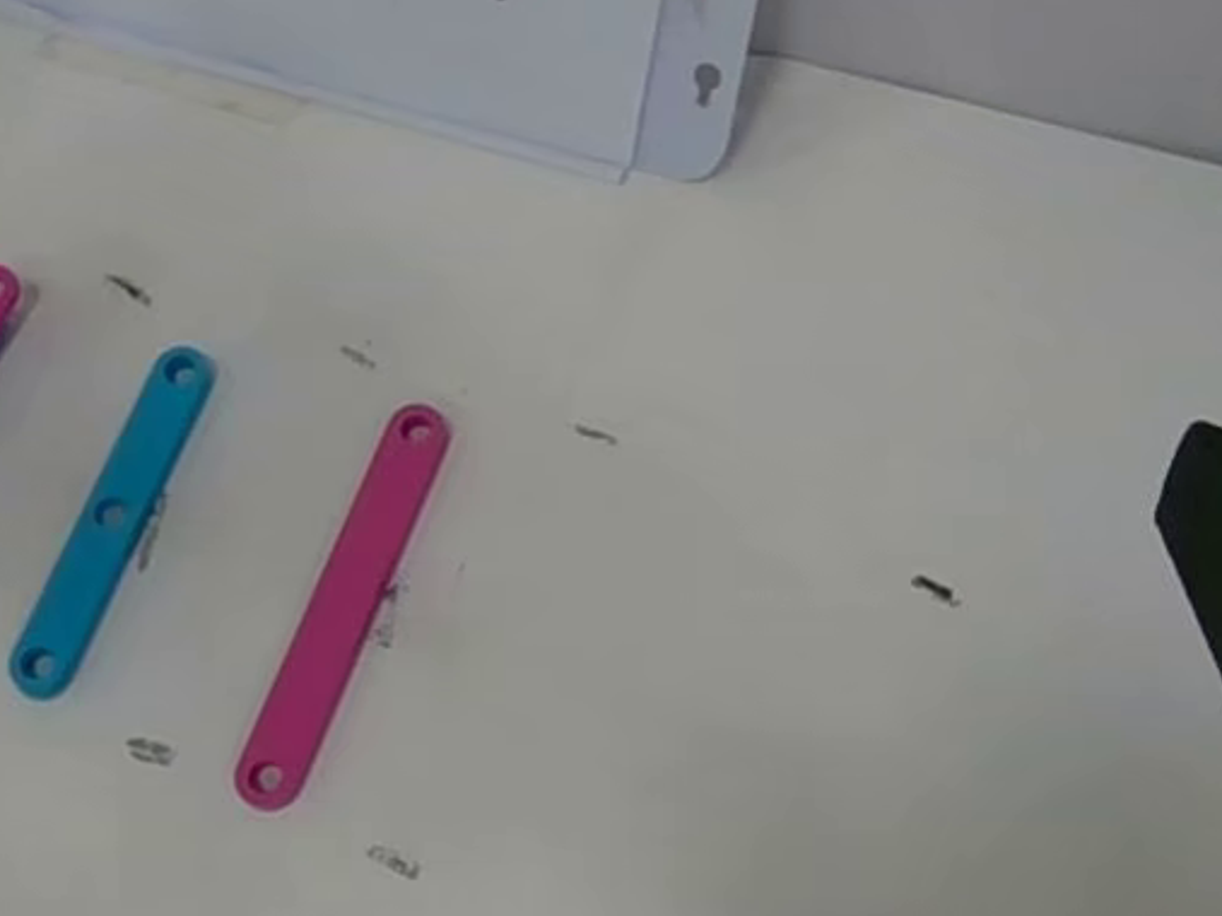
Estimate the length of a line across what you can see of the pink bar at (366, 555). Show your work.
Physical size ~ 12.9 cm
Endpoints: (256, 807), (431, 410)
Size in pixels = sqrt((431 - 256)**2 + (807 - 410)**2) = 434 px
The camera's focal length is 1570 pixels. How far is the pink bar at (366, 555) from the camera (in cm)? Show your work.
Depth = focal length * physical size / size in pixels = 1570 * 12.9 / 434 = 46.7 cm
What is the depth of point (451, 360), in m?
0.485
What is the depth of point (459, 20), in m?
0.497
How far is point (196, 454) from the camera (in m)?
0.481
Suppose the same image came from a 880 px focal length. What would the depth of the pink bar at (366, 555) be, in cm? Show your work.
Depth = focal length * physical size / size in pixels = 880 * 12.9 / 434 = 26.2 cm
